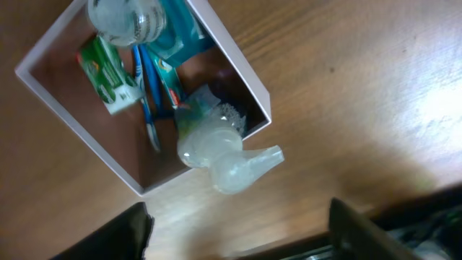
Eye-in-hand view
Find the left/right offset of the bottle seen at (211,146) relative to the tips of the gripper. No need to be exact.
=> left: 16 mm
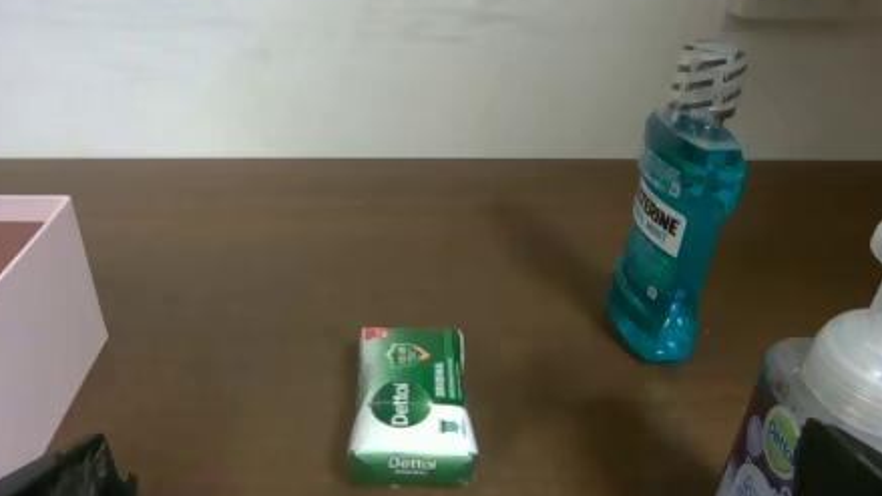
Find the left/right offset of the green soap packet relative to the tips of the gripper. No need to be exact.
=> left: 9 mm
